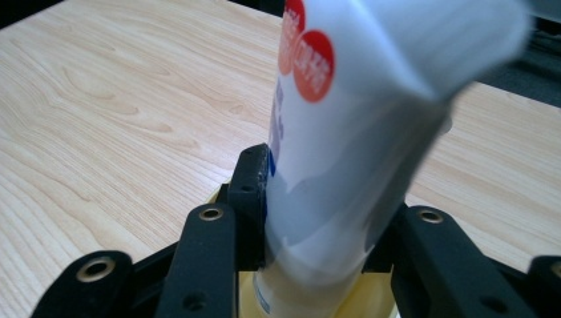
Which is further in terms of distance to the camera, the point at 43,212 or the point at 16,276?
the point at 43,212

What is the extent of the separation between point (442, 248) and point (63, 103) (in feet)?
1.246

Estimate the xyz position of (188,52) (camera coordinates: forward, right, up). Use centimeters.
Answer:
(36.3, -11.6, 13.4)

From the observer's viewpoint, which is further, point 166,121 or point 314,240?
point 166,121

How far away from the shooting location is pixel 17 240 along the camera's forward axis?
223 millimetres

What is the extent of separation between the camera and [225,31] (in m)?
0.391

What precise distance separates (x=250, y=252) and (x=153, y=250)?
0.544 feet

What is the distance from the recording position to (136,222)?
0.230 meters

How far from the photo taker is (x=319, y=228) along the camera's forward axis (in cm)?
6.4

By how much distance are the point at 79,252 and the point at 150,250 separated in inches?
2.16

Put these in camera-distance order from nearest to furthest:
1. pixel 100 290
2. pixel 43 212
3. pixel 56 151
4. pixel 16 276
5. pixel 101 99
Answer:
pixel 100 290 < pixel 16 276 < pixel 43 212 < pixel 56 151 < pixel 101 99

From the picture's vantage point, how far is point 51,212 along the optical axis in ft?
0.776

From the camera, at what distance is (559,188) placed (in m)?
0.241

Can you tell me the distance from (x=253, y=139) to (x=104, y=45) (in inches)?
10.31

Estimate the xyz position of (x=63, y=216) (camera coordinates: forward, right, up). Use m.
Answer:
(0.234, -0.178, -0.047)

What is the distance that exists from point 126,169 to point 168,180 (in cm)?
4.2

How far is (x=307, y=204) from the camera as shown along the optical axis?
63 millimetres

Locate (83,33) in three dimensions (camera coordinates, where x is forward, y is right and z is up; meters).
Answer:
(0.394, -0.272, 0.172)

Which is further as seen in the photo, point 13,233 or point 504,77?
point 504,77

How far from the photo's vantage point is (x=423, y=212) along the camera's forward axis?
7.6 cm

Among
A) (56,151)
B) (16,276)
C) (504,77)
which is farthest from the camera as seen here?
(504,77)

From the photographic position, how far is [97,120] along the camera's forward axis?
0.973 ft

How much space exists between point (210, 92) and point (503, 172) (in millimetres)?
292
